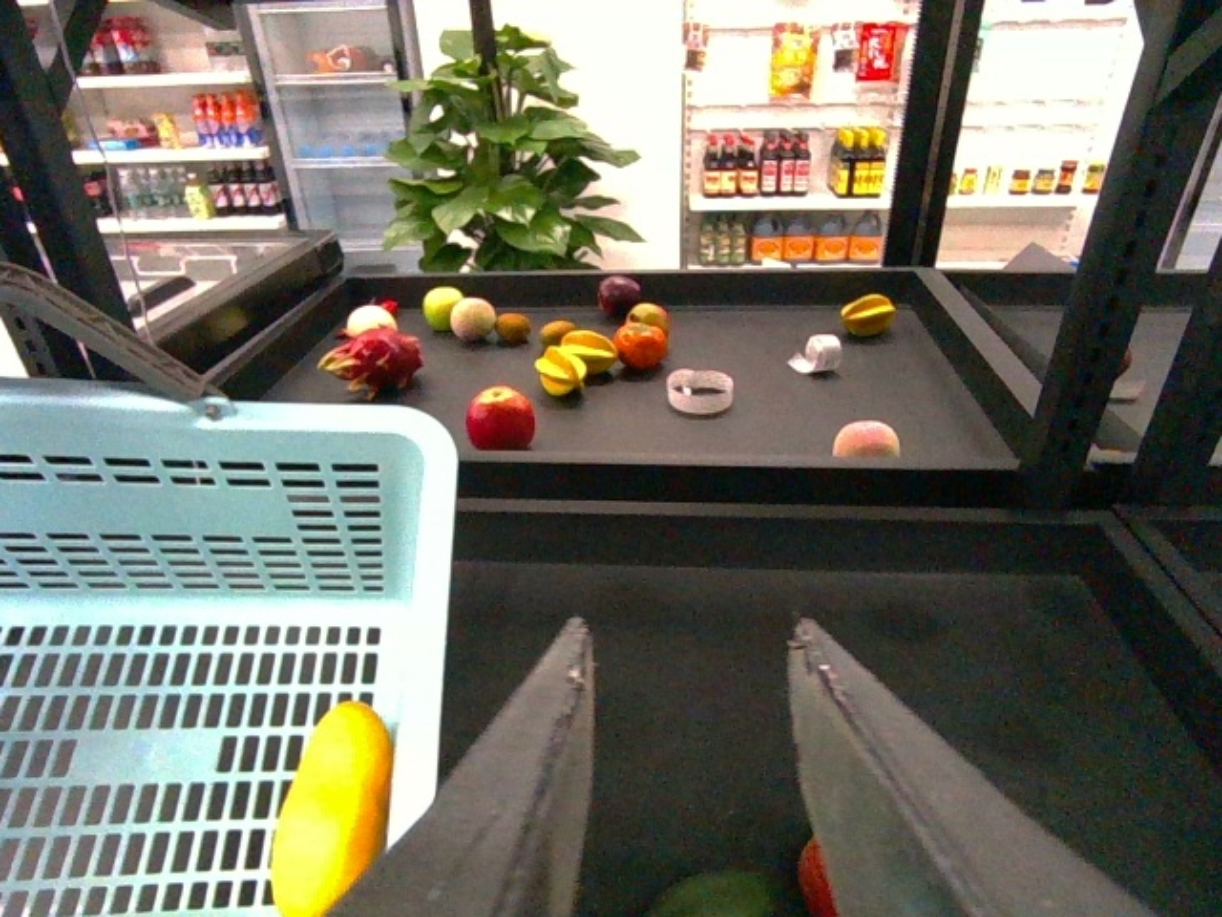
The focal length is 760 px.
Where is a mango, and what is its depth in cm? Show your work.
Position in the image: (867, 316)
Endpoints: (846, 328), (892, 304)
Apparent span = √((892 − 846)² + (328 − 304)²) = 52 px
Physical span ≈ 9.0 cm
Depth = focal length × physical span / apparent span = 760 × 9.0 / 52 = 131.5 cm
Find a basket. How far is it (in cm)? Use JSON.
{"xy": [222, 572], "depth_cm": 48.9}
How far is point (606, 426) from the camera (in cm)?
110.9
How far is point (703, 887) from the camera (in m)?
0.48
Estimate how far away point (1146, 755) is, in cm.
59.8
